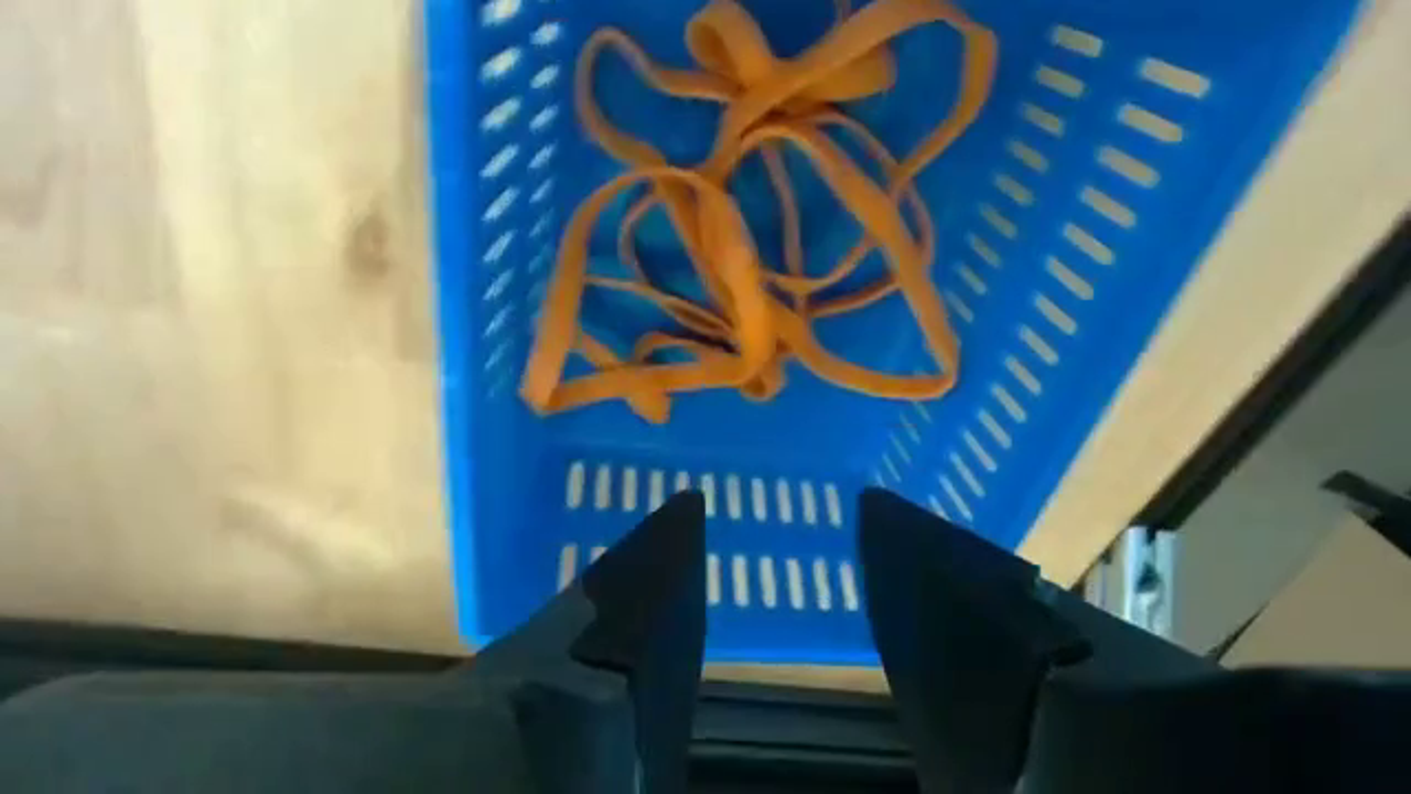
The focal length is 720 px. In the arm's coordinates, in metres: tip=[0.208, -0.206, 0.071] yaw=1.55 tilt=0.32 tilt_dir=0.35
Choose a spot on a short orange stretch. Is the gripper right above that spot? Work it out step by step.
Short orange stretch: at (752, 331)
Where the gripper would land: (728, 337)
Offset right in the image ≈ 0.005 m
Offset up in the image ≈ 0.003 m
Image right, in the arm's axes = (cos(yaw), sin(yaw)) = (cos(1.55), sin(1.55)) = (0.021, 1.000)
Image up, in the arm's axes = (-sin(yaw), cos(yaw)) = (-1.000, 0.021)
Move = offset right × image right + offset up × image up = 0.005 × (0.021, 1.000) + 0.003 × (-1.000, 0.021) = (-0.003, 0.005) m
Goal = tip + move = (0.208, -0.206) + (-0.003, 0.005) = (0.205, -0.201) m
Distance to move = √((-0.003)² + 0.005²) = 0.006 m
Lined up (within 0.02 m)? 0.006 < 0.02, so yes
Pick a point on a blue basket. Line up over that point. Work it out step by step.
Blue basket: at (1094, 175)
Where the gripper would land: (728, 337)
Offset right in the image ≈ 0.062 m
Offset up in the image ≈ 0.037 m
Image right, in the arm's axes = (cos(yaw), sin(yaw)) = (cos(1.55), sin(1.55)) = (0.021, 1.000)
Image up, in the arm's axes = (-sin(yaw), cos(yaw)) = (-1.000, 0.021)
Move = offset right × image right + offset up × image up = 0.062 × (0.021, 1.000) + 0.037 × (-1.000, 0.021) = (-0.036, 0.063) m
Goal = tip + move = (0.208, -0.206) + (-0.036, 0.063) = (0.172, -0.143) m
Distance to move = √((-0.036)² + 0.063²) = 0.073 m
Lined up to begin with (within 0.02 m)? 0.073 ≥ 0.02, so no
